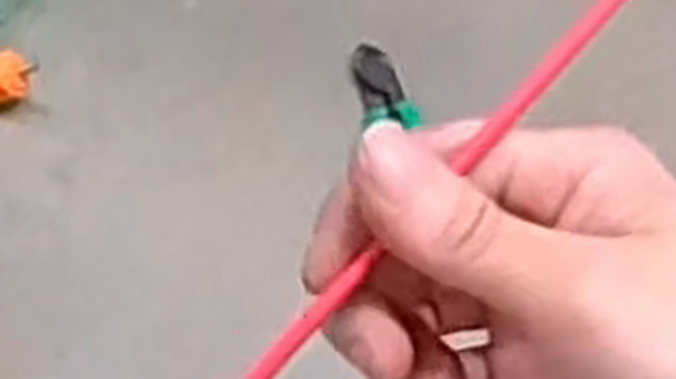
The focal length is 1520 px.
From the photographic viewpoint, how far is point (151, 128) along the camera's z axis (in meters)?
1.17

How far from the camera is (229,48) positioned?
3.946 ft

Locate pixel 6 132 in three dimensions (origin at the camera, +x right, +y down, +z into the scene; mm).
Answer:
(-248, -43, 1158)

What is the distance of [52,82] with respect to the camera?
1.19 m

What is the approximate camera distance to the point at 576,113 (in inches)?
45.54

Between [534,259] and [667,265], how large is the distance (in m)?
0.03

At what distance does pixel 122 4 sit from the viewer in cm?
123.3

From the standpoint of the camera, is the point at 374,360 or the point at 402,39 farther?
the point at 402,39

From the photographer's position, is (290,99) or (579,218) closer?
(579,218)

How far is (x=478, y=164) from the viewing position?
1.132ft

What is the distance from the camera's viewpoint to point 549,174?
0.34 metres

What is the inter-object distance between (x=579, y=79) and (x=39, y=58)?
0.42 metres

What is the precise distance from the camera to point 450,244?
0.32 meters

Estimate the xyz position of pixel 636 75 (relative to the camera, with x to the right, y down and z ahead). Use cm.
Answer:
(23.4, -8.9, 117.9)

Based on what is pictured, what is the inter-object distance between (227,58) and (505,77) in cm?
21.8

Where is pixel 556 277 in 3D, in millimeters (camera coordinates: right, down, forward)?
(45, 18, 313)

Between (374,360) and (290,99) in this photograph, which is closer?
(374,360)

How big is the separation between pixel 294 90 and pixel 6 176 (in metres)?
0.22

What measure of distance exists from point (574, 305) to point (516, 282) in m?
0.01

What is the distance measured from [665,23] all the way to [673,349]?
92.7 centimetres

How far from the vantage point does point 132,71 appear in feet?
3.92
